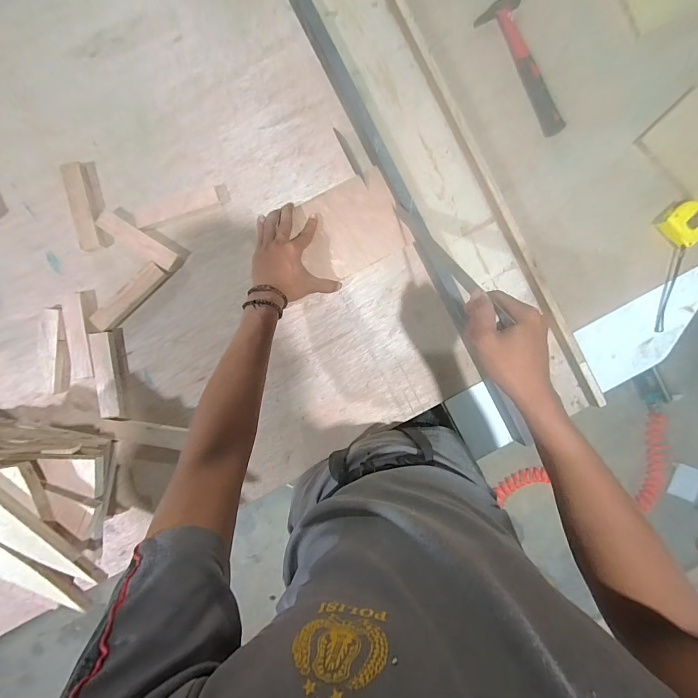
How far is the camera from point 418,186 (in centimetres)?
56.8

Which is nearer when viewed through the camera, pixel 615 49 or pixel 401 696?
pixel 401 696

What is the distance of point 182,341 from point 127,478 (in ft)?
0.891

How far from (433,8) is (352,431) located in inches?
29.70

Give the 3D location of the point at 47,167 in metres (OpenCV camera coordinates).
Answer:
(-0.509, -0.307, 0.548)

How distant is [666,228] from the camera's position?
0.602 m

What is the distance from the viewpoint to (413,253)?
0.585m

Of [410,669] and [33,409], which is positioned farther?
[33,409]

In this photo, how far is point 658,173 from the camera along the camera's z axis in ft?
2.011

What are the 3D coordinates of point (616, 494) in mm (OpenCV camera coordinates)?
(248, 134, 321)

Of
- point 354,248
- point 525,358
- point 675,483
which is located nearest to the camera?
point 525,358

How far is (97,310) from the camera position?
563 millimetres

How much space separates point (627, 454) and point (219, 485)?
1.871 m

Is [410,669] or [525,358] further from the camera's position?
[525,358]

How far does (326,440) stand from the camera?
594 mm

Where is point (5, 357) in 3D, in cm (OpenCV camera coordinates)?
(-61.3, 1.5, 58.3)

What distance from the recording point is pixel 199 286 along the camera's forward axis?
577mm

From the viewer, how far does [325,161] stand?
57.9 centimetres

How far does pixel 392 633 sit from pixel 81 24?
92.6 cm

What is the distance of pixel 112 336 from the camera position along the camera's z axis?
1.850ft

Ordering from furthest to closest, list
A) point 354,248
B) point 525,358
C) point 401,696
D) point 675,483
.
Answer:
point 675,483 → point 354,248 → point 525,358 → point 401,696

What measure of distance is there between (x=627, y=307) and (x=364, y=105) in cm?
58.5

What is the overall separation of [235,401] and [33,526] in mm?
311
